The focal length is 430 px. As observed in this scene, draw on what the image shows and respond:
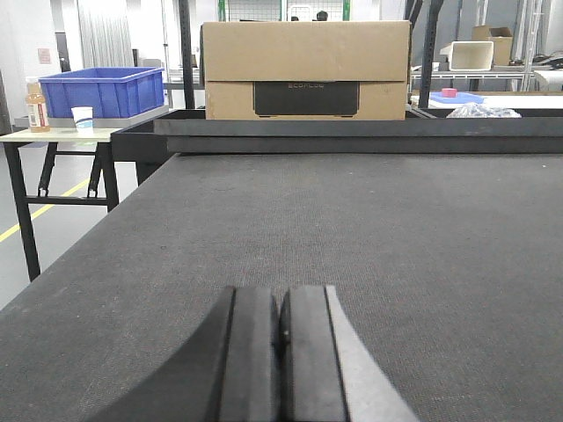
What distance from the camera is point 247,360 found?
8.2 centimetres

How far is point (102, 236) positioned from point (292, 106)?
570 mm

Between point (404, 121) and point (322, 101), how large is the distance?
188 mm

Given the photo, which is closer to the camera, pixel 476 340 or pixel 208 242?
pixel 476 340

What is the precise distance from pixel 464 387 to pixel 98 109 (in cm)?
156.0

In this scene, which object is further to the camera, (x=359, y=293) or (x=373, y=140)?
(x=373, y=140)

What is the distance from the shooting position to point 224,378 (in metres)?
0.078

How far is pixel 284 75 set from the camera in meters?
0.980

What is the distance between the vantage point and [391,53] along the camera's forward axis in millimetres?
935

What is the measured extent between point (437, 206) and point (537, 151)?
0.481 m

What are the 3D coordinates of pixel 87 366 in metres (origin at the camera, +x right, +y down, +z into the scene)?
(-0.140, 0.132, 0.334)

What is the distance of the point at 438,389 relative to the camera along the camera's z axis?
0.302m

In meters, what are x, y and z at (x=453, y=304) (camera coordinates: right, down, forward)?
(0.165, 0.102, 0.397)

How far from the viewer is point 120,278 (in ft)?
1.537

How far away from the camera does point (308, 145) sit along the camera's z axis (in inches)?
38.79

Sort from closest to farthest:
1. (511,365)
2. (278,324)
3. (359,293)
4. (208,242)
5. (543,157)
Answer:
1. (278,324)
2. (511,365)
3. (359,293)
4. (208,242)
5. (543,157)

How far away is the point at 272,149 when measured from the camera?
1.001 metres
